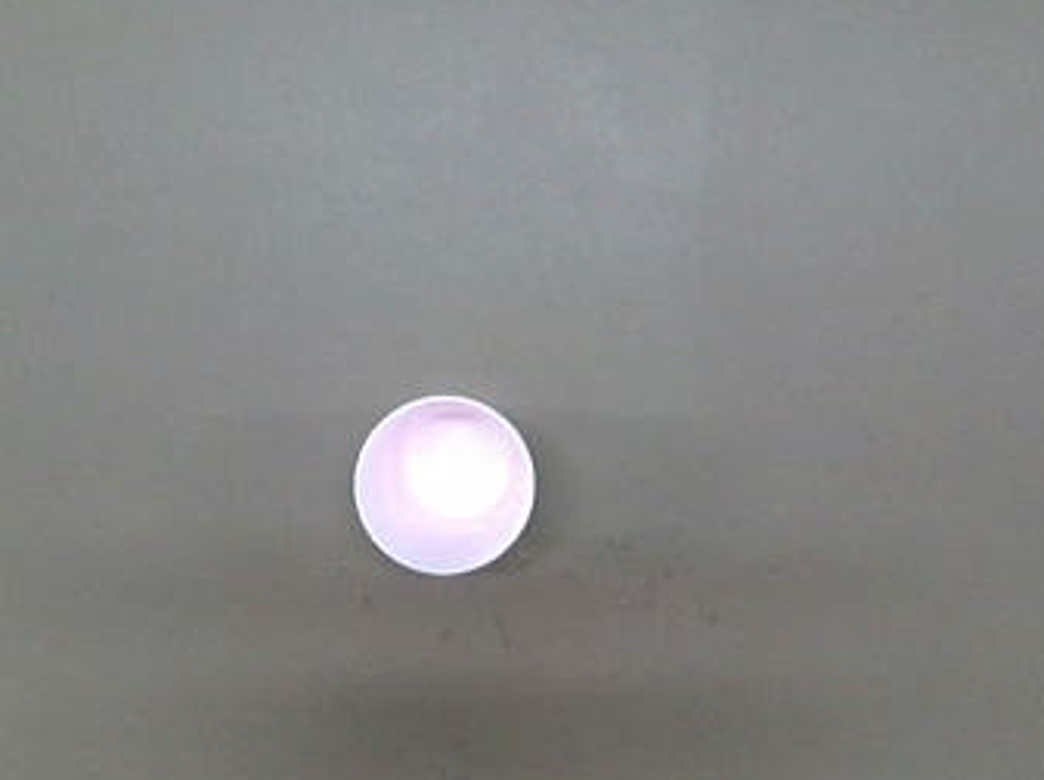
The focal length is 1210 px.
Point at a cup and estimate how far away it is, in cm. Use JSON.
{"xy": [441, 484], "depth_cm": 57.6}
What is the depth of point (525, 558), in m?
0.595
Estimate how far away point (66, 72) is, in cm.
57.8
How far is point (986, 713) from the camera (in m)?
0.598
